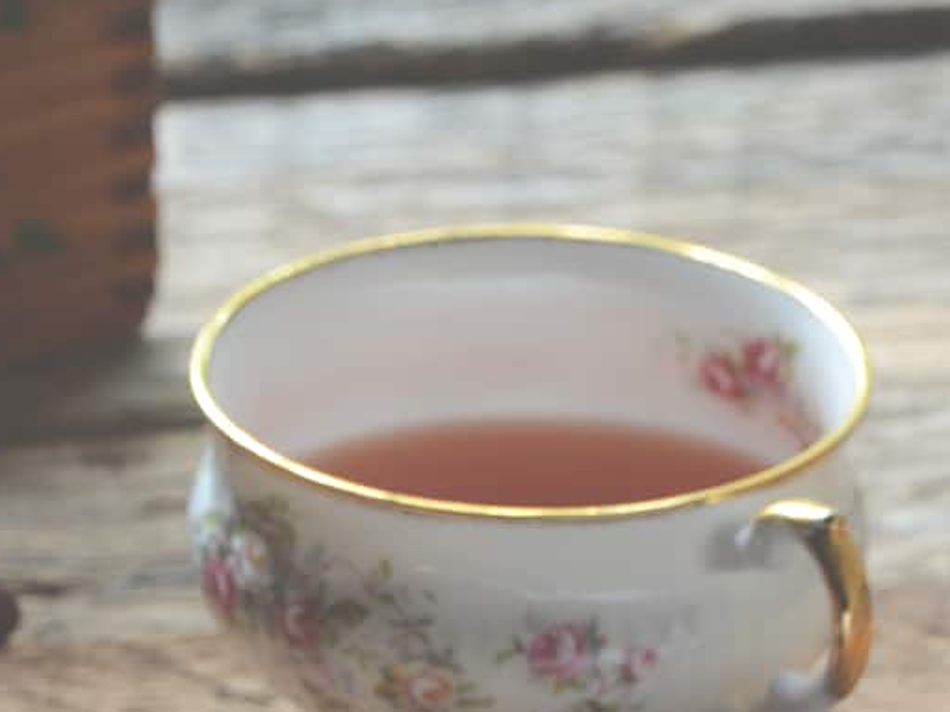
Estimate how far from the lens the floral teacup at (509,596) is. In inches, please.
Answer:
~24 in
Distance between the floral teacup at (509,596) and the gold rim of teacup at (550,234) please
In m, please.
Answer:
~0.08 m
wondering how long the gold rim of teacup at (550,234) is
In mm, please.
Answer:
~98 mm
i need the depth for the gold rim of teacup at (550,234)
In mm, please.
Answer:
~657 mm
